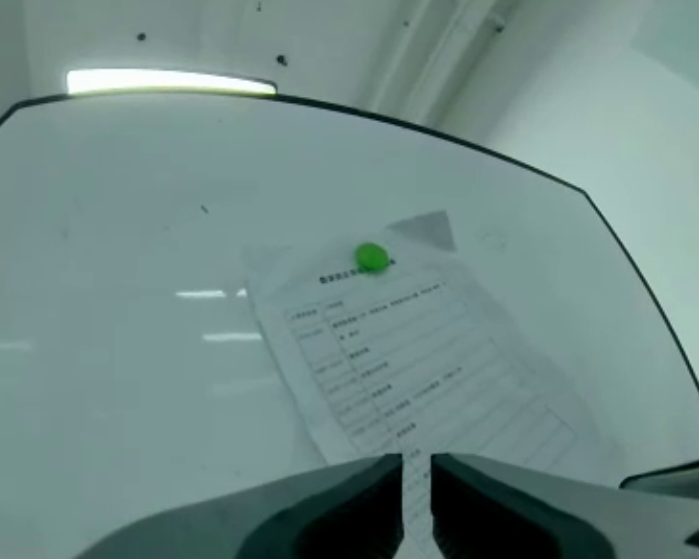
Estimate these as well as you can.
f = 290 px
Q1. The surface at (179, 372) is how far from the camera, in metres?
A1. 0.180

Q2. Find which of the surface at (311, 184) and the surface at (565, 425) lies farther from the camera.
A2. surface at (311, 184)

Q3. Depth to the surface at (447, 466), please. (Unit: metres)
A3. 0.084

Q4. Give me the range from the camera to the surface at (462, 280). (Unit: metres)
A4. 0.284

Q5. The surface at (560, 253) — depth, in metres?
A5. 0.376

